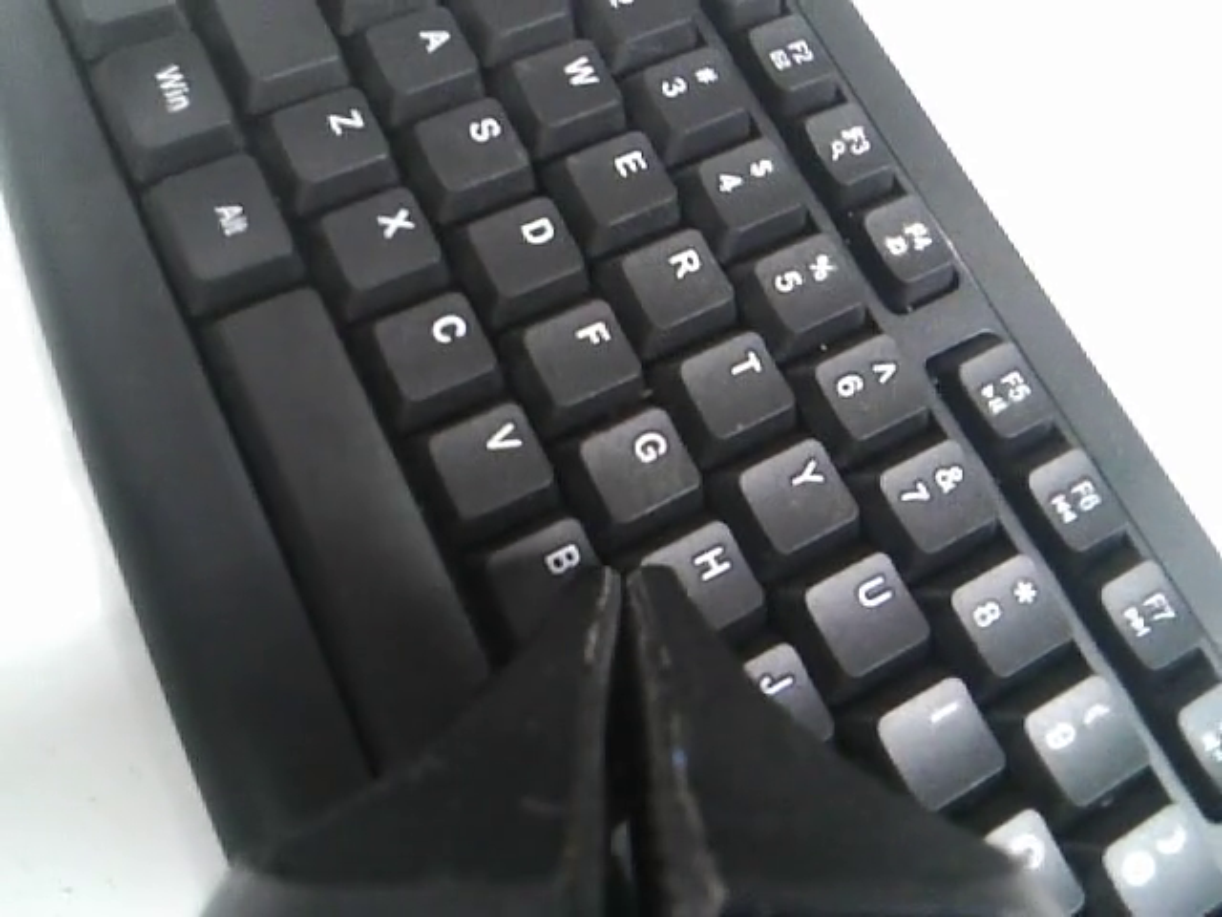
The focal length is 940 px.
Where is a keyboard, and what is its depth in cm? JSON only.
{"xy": [575, 251], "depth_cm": 14.4}
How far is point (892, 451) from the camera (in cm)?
14.3
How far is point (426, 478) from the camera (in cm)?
13.1
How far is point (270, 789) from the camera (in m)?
0.120
